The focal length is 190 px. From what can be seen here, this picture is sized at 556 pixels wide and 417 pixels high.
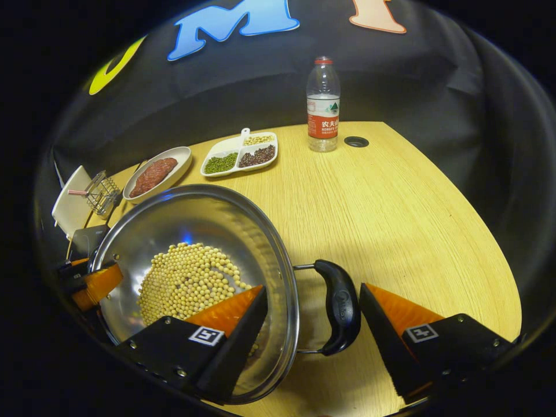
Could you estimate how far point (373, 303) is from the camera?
0.316 ft

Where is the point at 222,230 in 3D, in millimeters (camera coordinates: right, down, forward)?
(-64, 28, 204)

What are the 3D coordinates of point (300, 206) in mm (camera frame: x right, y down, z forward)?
(30, -3, 250)

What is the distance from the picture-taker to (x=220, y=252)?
0.207m

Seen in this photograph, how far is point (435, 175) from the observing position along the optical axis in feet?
0.804

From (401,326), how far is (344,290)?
0.049m

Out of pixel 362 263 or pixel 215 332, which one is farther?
pixel 362 263

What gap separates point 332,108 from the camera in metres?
0.268

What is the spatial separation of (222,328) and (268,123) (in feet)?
1.670

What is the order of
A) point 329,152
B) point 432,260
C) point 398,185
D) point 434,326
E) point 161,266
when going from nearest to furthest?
point 434,326
point 432,260
point 161,266
point 398,185
point 329,152

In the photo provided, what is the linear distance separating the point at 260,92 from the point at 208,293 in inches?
18.98

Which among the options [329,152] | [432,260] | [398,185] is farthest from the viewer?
[329,152]

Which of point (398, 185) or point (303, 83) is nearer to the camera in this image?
point (398, 185)

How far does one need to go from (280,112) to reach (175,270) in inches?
18.14

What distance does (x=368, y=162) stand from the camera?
297mm

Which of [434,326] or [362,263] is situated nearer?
[434,326]

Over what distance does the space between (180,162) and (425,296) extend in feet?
1.830

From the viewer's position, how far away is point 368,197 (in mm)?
237

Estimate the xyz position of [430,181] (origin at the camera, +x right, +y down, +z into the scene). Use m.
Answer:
(0.257, -0.056, 0.236)

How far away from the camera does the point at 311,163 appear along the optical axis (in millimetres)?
319

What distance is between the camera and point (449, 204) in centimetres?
19.5

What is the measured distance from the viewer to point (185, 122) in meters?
0.433

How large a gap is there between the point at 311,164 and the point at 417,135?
401 mm
